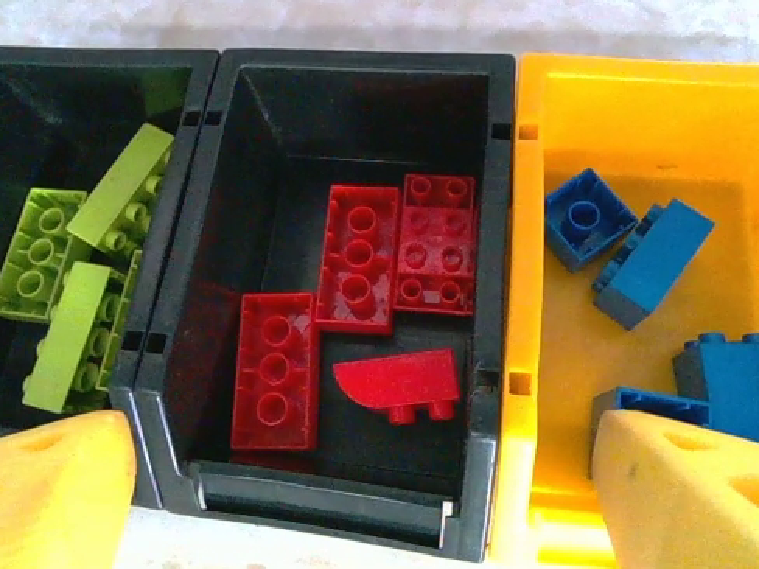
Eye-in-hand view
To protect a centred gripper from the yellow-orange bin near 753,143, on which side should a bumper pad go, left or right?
Right.
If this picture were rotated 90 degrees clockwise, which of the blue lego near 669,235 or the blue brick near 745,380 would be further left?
The blue brick.
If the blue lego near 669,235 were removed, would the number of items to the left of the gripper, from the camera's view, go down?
No.
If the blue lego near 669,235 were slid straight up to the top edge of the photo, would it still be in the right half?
Yes.
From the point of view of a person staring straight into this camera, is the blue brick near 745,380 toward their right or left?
Left.
